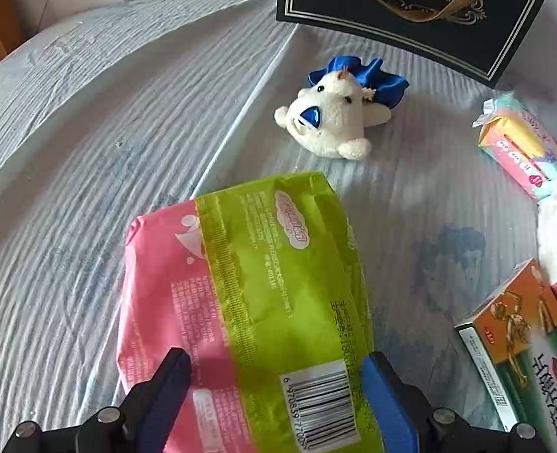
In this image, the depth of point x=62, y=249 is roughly 15.6 cm.
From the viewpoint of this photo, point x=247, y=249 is 12.2 cm away.
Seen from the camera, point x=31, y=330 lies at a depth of 13.0 cm.
